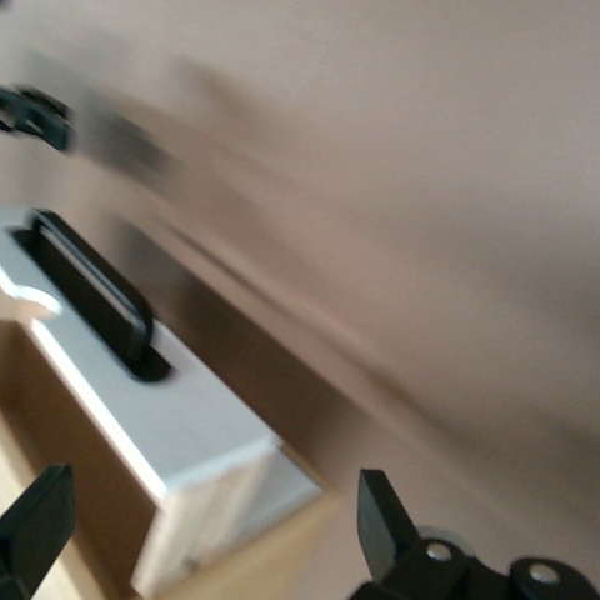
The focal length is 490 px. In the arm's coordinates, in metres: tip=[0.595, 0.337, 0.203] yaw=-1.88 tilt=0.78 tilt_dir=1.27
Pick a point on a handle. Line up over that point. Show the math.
Handle: pixel (66, 261)
Where the gripper would land: (456, 364)
Offset right in the image ≈ -0.218 m
Offset up in the image ≈ 0.067 m
Image right, in the arm's axes = (cos(yaw), sin(yaw)) = (cos(-1.88), sin(-1.88)) = (-0.304, -0.953)
Image up, in the arm's axes = (-sin(yaw), cos(yaw)) = (0.953, -0.304)
Move = offset right × image right + offset up × image up = -0.218 × (-0.304, -0.953) + 0.067 × (0.953, -0.304) = (0.130, 0.187) m
Goal = tip + move = (0.595, 0.337) + (0.130, 0.187) = (0.725, 0.524) m
Distance to move = √(0.130² + 0.187²) = 0.228 m
Lined up before the move (within 0.02 m)? 0.228 ≥ 0.02, so no
